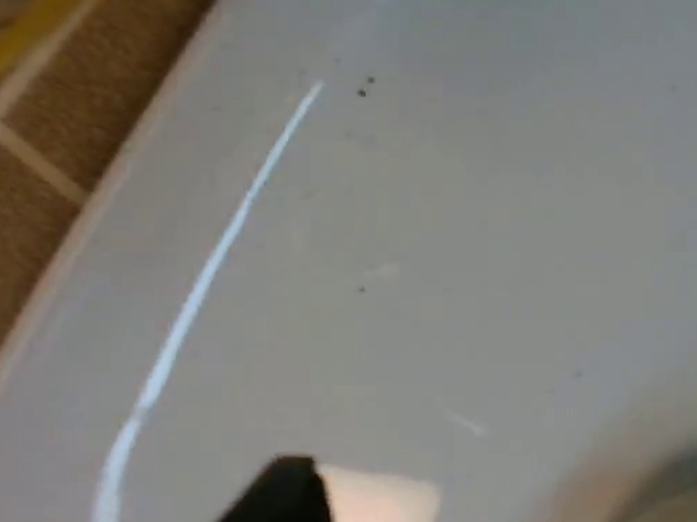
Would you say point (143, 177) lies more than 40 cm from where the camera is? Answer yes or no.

no

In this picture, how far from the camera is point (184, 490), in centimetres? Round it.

roughly 20 cm

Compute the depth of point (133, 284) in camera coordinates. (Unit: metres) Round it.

roughly 0.18 m

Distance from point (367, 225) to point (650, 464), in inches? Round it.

roughly 2 in

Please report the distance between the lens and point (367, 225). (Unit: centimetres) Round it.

roughly 18 cm

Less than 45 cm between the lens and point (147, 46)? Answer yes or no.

yes

